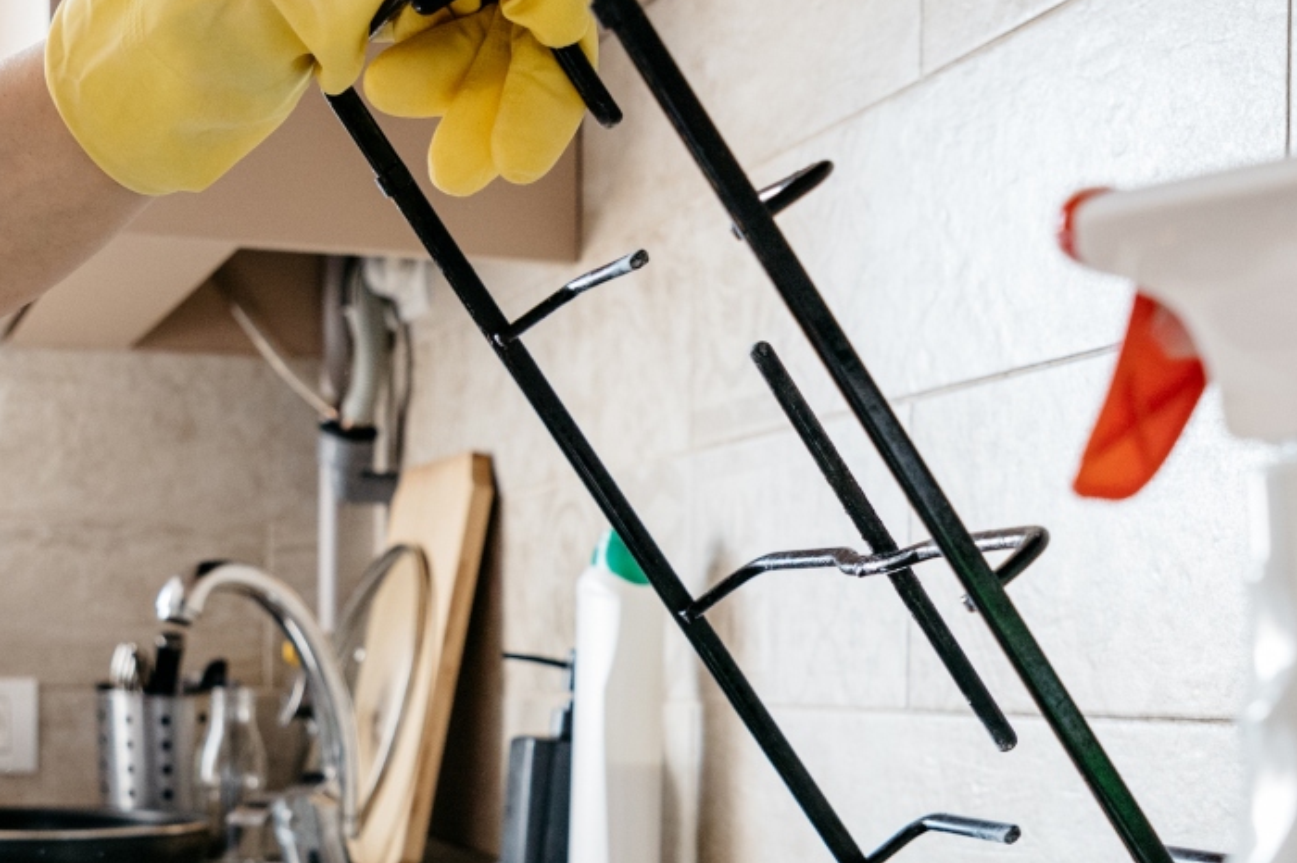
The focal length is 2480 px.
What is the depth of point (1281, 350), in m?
0.447
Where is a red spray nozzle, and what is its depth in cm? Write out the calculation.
Pixel: (1140, 393)
Edges: (1108, 191), (1133, 493)
Span in pixels = √((1133 - 1108)² + (493 - 191)²) = 303 px
Actual span ≈ 6.1 cm
Depth = focal length · actual span / span in pixels = 2480 · 6.1 / 303 = 49.9 cm
